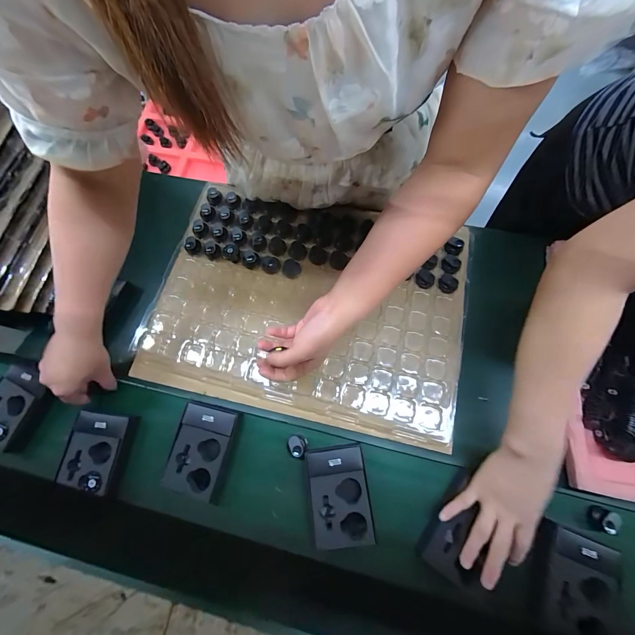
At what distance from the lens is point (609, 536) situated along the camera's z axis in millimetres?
382

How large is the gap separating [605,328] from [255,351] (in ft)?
1.380

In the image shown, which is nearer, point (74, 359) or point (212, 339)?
point (74, 359)

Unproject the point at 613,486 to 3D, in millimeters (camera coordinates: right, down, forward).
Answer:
(425, 243, 425)

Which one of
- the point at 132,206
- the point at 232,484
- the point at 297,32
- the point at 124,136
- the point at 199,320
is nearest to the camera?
the point at 297,32

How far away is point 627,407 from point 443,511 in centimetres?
28.5

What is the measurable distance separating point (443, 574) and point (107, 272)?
1.890 feet

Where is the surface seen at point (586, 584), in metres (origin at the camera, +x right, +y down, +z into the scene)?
(0.333, 0.331, 0.367)

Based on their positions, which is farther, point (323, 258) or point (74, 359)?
point (323, 258)

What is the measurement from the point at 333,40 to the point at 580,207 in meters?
0.468

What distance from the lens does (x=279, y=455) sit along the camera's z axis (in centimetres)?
45.4

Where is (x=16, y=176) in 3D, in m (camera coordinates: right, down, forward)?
(-0.428, -0.201, 0.422)

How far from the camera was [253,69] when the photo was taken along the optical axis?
190mm

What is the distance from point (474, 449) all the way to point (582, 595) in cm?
19.6

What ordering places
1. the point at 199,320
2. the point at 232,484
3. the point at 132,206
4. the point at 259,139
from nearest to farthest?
1. the point at 259,139
2. the point at 132,206
3. the point at 232,484
4. the point at 199,320

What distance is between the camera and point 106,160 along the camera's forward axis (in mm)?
279

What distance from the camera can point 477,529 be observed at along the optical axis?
0.372 m

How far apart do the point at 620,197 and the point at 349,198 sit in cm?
36.7

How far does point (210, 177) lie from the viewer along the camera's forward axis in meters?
0.879

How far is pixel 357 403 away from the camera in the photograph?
444 millimetres

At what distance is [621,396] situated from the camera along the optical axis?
406mm

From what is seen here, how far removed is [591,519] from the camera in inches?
15.94
